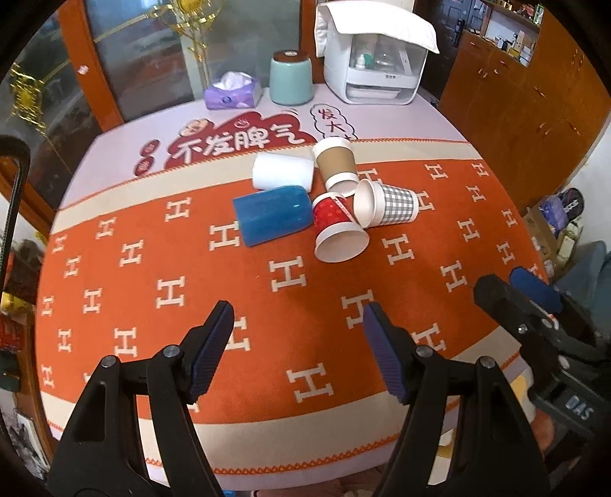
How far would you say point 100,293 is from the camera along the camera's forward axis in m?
0.298

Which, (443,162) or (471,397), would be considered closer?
(471,397)

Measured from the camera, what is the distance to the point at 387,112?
1.852 feet

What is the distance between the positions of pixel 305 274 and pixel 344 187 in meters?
0.157

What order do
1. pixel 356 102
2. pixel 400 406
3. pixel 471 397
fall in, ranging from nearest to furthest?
pixel 471 397, pixel 400 406, pixel 356 102

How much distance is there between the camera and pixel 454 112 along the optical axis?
179.0cm

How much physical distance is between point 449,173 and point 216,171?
51.1 cm

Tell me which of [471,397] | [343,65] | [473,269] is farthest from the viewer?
[343,65]

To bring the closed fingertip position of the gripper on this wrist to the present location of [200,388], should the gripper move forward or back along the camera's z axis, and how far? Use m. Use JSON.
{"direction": "back", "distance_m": 0.061}

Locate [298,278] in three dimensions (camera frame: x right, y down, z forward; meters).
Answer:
(-0.002, 0.050, 0.329)

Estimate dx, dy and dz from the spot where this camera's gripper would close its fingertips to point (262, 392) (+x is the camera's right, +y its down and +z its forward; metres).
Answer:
(-0.047, 0.155, 0.122)

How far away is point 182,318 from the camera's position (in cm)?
29.3

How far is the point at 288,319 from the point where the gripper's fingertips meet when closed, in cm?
18.4

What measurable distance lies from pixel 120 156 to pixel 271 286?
557mm

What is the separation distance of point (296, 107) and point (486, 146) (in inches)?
81.87

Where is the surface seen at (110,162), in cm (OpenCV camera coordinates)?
(-51.8, -21.9, 46.0)

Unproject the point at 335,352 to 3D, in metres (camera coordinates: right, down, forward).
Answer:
(0.045, 0.142, 0.280)

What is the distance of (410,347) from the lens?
0.264 feet

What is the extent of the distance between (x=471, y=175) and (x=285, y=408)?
621 mm

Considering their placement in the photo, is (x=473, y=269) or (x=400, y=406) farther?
(x=473, y=269)

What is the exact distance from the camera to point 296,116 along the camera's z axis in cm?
52.8

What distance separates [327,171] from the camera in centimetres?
36.7

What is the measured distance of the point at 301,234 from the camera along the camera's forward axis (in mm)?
362

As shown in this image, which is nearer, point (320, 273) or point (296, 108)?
point (320, 273)

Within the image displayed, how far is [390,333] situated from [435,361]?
0.026 m

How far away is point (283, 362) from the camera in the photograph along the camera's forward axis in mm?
273

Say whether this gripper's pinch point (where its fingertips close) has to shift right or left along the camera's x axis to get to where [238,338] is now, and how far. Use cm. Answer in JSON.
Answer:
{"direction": "left", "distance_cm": 8.2}
